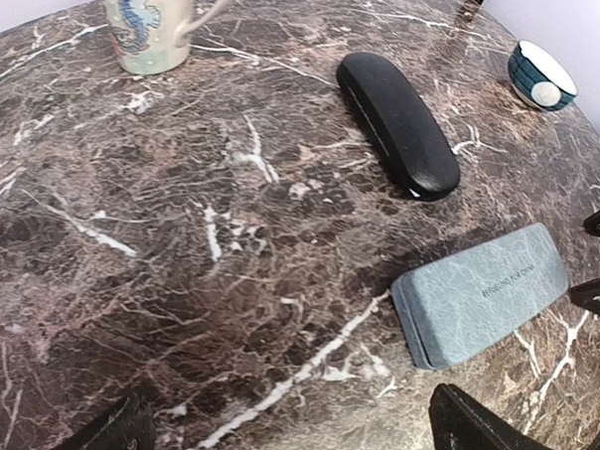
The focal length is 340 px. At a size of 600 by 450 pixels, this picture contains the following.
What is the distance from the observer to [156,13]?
0.219 meters

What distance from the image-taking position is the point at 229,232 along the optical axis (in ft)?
0.732

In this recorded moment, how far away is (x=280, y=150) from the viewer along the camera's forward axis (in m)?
0.263

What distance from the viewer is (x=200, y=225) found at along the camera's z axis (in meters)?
0.221

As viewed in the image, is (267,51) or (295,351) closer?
(295,351)

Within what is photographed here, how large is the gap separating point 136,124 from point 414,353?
26.9 cm

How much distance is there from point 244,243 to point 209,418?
0.113 m

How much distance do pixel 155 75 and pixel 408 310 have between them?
0.948 ft

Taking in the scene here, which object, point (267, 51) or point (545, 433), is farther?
point (267, 51)

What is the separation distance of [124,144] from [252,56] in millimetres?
159

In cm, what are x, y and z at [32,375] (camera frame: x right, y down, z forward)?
(-16.5, 9.3, 15.1)

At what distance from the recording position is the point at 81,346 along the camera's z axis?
0.169 m

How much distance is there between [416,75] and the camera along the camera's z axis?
1.165 ft

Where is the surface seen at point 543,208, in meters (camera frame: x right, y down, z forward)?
(0.266, -0.019, 0.306)

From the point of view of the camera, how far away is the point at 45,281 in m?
0.179

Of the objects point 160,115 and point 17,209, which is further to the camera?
point 160,115

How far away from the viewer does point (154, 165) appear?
23.4cm

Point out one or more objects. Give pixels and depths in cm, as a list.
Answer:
- small white bowl (541,75): 34.0 cm
- black oblong case (399,122): 25.6 cm
- cream mug (149,25): 22.6 cm
